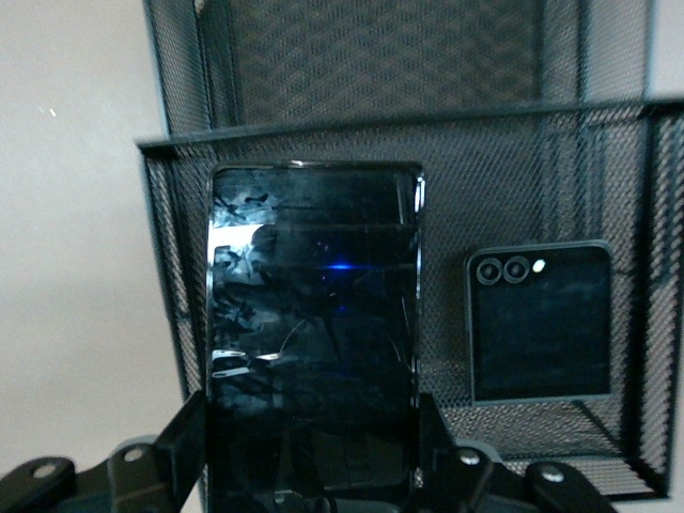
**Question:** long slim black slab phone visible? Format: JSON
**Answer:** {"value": true}

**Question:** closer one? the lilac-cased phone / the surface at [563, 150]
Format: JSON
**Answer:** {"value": null}

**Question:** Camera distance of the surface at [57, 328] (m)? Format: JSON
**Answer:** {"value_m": 0.369}

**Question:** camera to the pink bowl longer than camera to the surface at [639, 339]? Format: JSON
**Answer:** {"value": null}

